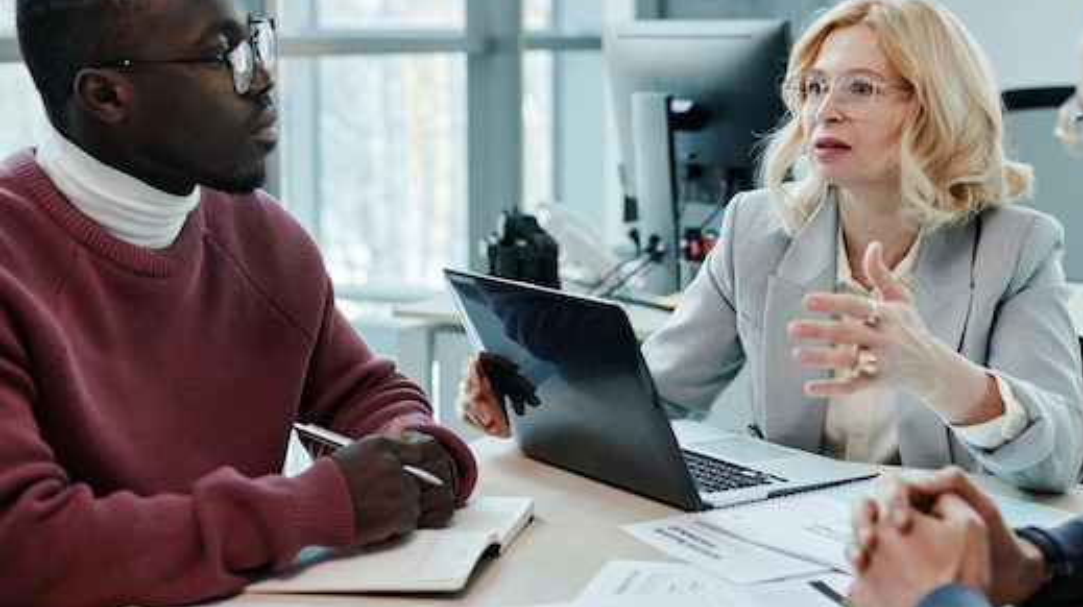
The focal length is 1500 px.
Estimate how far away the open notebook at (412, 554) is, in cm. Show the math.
Edge pixels: (245, 592), (533, 507)
Actual size: about 28.5 cm
Size in pixels = sqrt((533 - 245)^2 + (592 - 507)^2) = 300 px
Depth = focal length * actual size / size in pixels = 1500 * 28.5 / 300 = 142.5 cm
